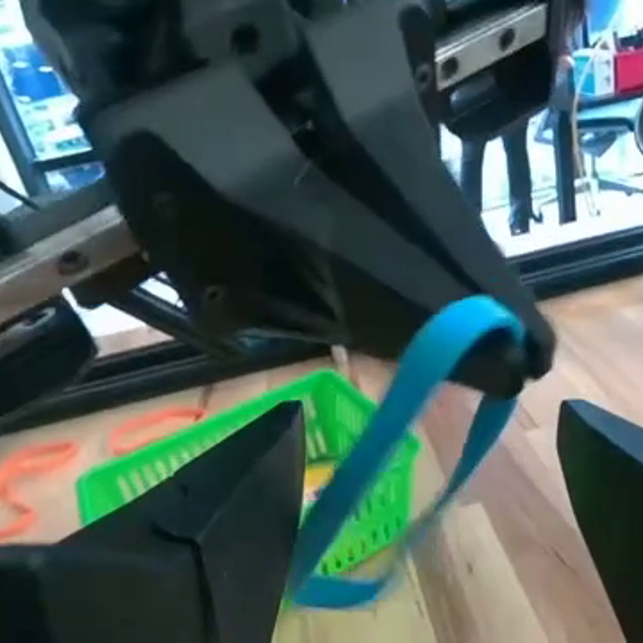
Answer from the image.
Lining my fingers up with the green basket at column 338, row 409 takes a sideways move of 4.2 centimeters to the left.
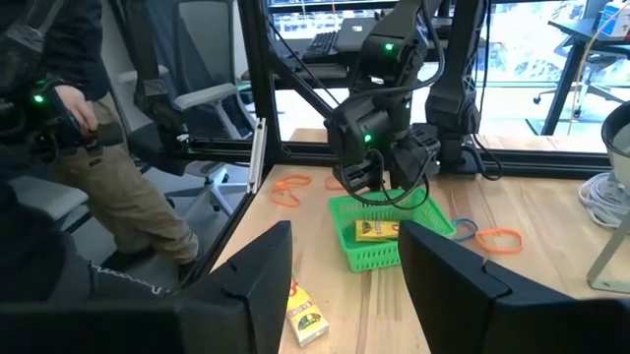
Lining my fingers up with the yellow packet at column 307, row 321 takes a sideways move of 2.7 centimeters to the left.
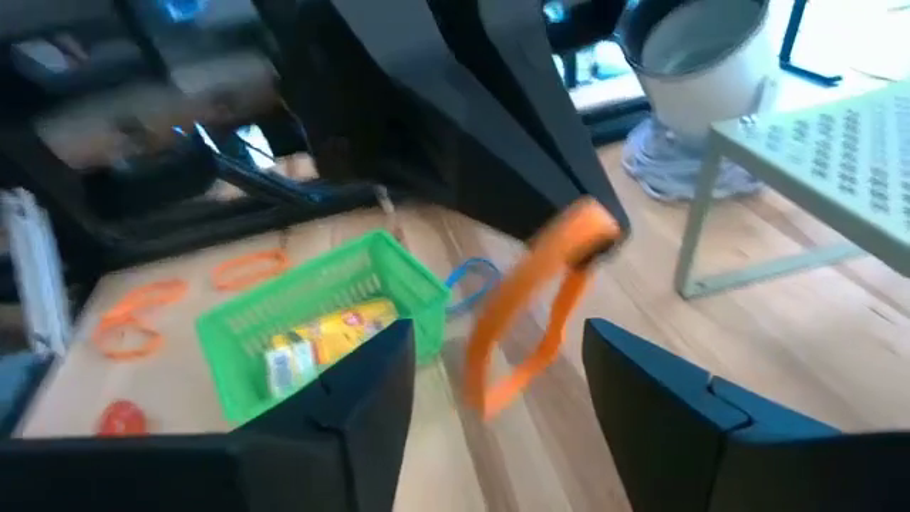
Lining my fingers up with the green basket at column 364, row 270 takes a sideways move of 9.5 centimeters to the left.
